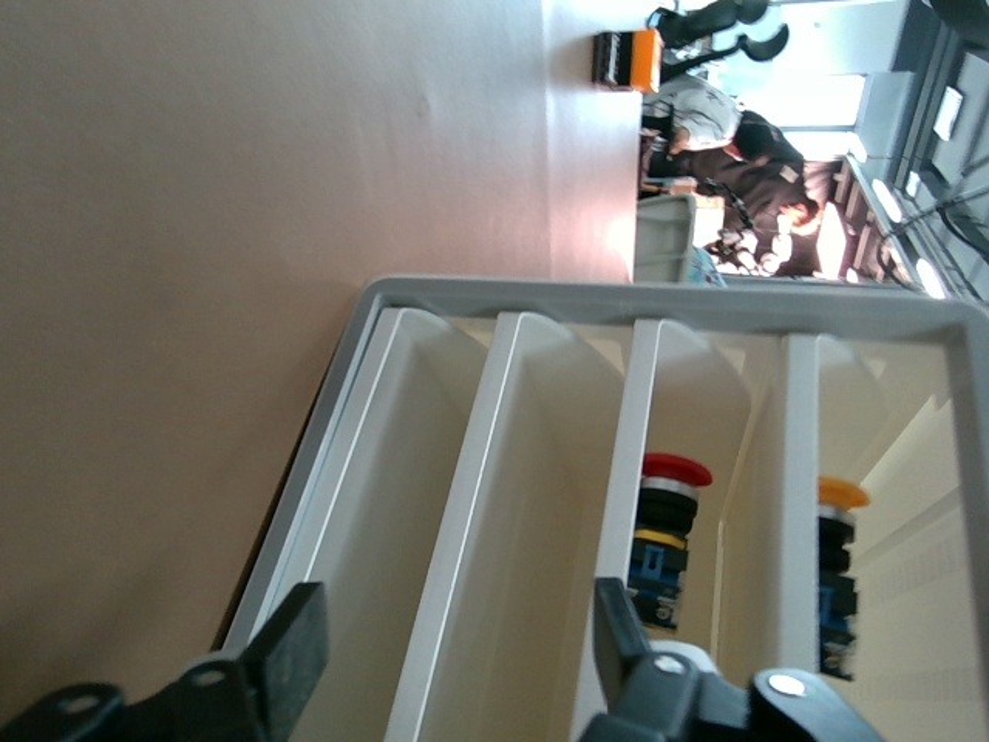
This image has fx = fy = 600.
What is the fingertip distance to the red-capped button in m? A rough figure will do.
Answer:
0.15 meters
